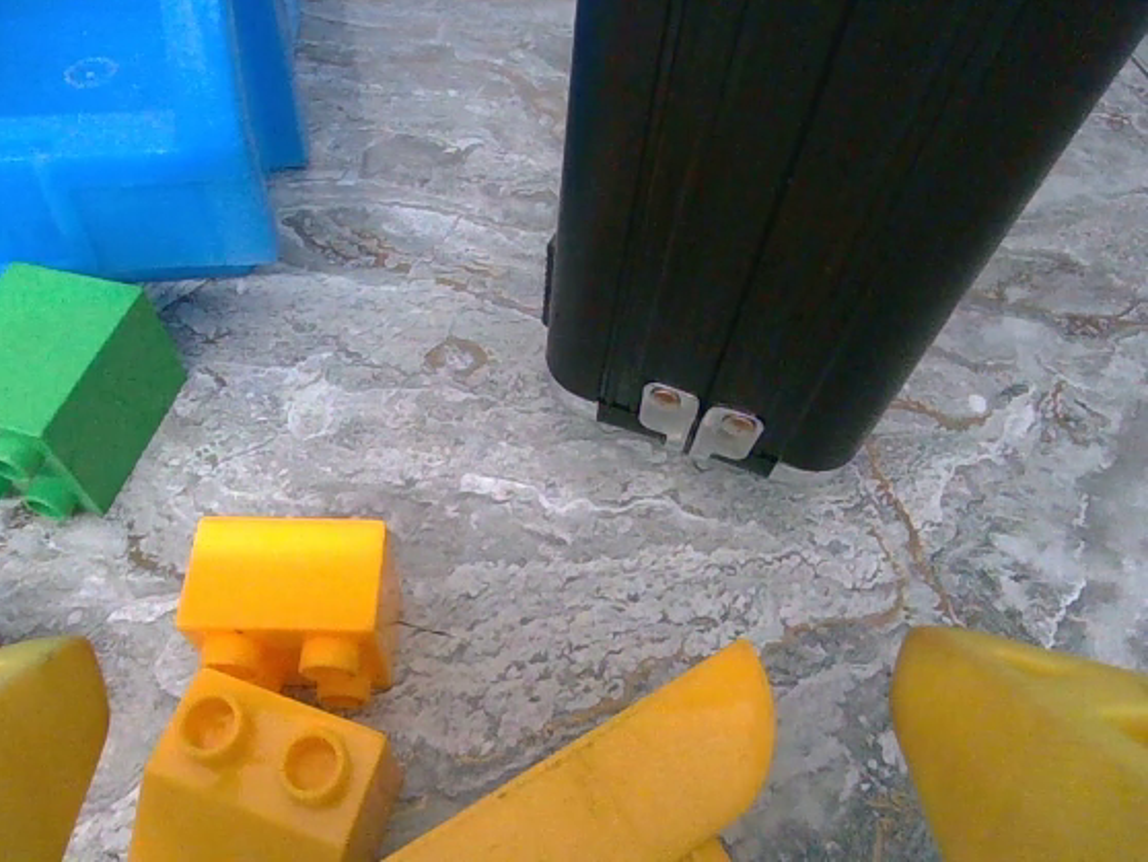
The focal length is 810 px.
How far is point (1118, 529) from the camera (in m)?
0.17
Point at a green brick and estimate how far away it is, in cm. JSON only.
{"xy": [36, 377], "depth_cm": 15.2}
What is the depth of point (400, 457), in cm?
17.9
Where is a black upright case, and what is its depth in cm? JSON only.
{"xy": [819, 145], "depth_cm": 10.0}
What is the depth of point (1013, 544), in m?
0.17
